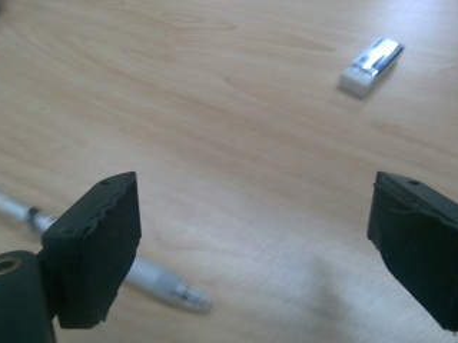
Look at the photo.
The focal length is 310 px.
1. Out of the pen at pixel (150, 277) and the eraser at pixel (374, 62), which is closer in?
The pen.
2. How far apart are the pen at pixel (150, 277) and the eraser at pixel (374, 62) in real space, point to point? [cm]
16.8 centimeters.
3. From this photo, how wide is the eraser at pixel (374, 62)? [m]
0.018 meters.
